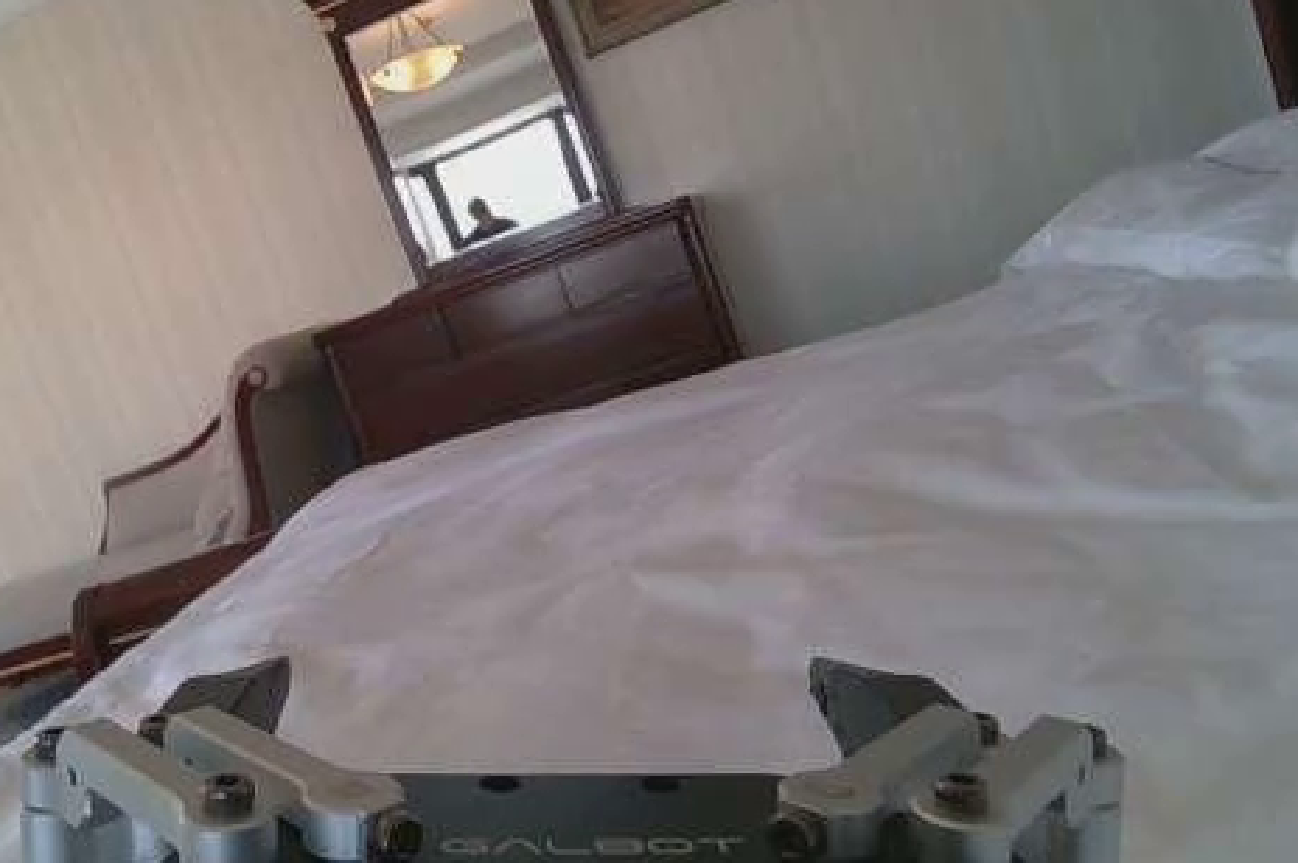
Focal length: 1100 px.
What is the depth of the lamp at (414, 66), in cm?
333.1
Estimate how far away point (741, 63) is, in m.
3.251
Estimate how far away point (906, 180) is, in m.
3.213
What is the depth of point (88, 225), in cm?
383.0
